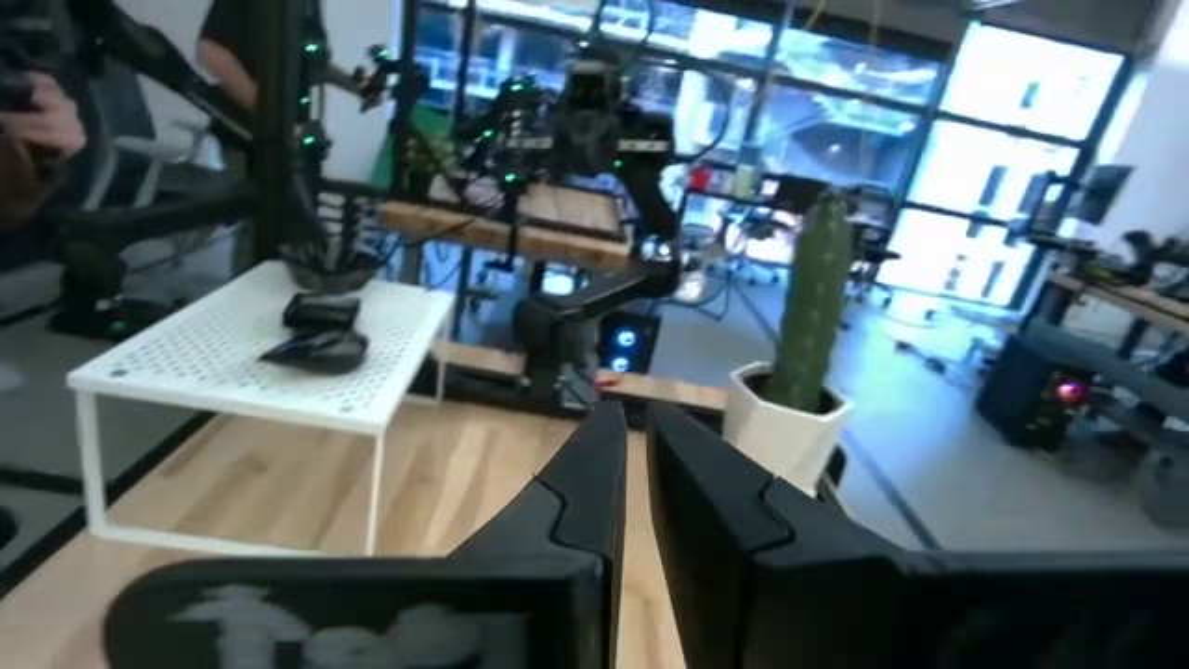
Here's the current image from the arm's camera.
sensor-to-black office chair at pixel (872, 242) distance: 4827 millimetres
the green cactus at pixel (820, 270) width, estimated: 62 millimetres
